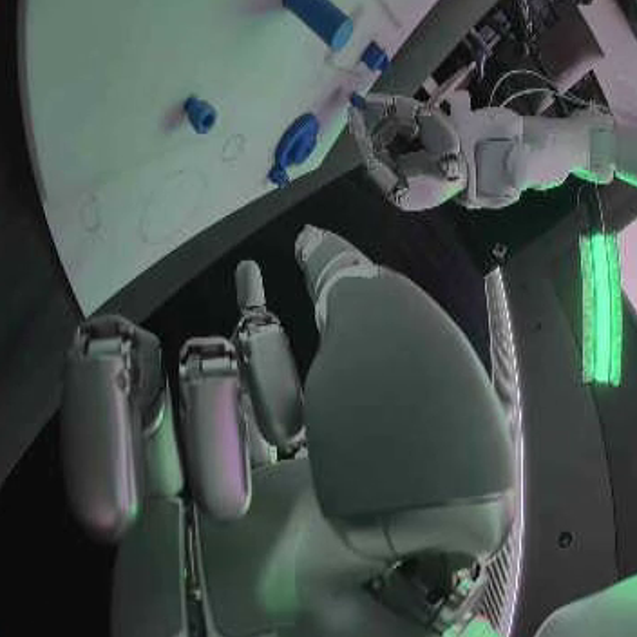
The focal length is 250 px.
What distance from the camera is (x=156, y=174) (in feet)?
0.419

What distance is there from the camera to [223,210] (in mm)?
250

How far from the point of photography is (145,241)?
0.166 metres

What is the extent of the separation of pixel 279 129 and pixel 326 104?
7.4cm

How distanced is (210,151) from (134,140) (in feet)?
0.231

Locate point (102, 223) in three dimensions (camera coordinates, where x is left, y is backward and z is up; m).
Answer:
(0.135, -0.113, 0.047)

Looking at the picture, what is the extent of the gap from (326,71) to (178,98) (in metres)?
0.154

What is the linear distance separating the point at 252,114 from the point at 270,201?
0.727ft

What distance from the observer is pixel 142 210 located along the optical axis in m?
0.139

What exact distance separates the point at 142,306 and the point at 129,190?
164 mm

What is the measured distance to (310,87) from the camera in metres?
0.193

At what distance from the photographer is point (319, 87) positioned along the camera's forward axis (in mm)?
203

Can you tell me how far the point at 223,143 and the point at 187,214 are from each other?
63mm

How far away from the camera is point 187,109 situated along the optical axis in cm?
9.9

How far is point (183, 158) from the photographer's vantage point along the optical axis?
0.139m

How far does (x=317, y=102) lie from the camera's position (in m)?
0.225

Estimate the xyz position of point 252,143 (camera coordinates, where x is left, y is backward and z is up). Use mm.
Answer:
(61, -197, 128)

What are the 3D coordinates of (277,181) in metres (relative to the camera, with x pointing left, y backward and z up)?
(0.050, -0.278, 0.133)
